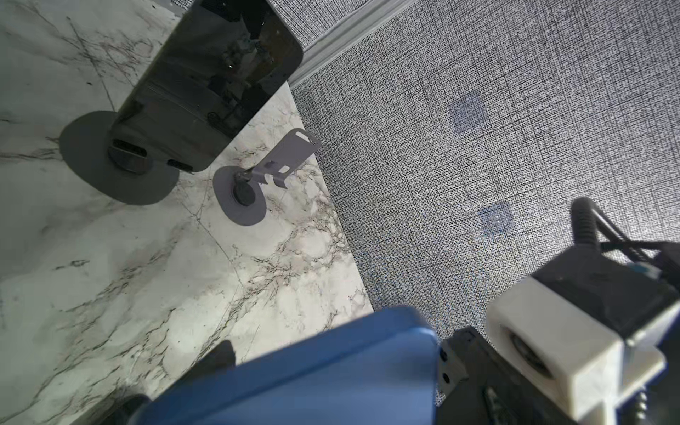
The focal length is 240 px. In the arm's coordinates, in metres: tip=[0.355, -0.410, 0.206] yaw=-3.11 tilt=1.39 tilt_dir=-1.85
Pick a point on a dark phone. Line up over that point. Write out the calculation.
Dark phone: pixel (205, 84)
Spot straight below the gripper: (102, 401)
Error right in the picture ≈ -0.085 m (measured parallel to the ground, though from here the point appears right of the landing spot)
Error up in the picture ≈ 0.161 m
Picture right, in the arm's axes = (cos(yaw), sin(yaw)) = (cos(-3.11), sin(-3.11)) = (-1.000, -0.032)
Picture up, in the arm's axes = (-sin(yaw), cos(yaw)) = (0.032, -1.000)
Move = error right · picture right + error up · picture up = -0.085 · (-1.000, -0.032) + 0.161 · (0.032, -1.000) = (0.090, -0.158) m
New position = tip + move = (0.355, -0.410) + (0.090, -0.158) = (0.445, -0.568) m
Length of the move = √(0.090² + (-0.158)²) = 0.182 m
Lined up to begin with (within 0.02 m)? 0.182 ≥ 0.02, so no
